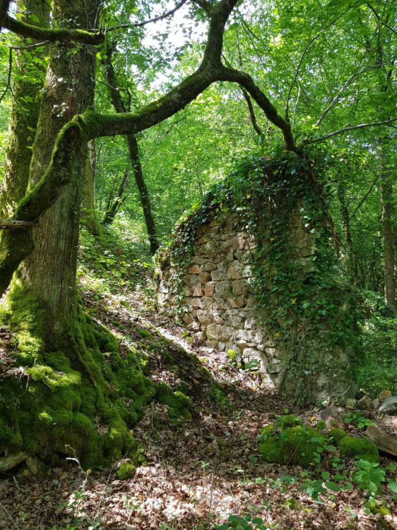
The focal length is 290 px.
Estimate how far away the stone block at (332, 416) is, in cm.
377.4
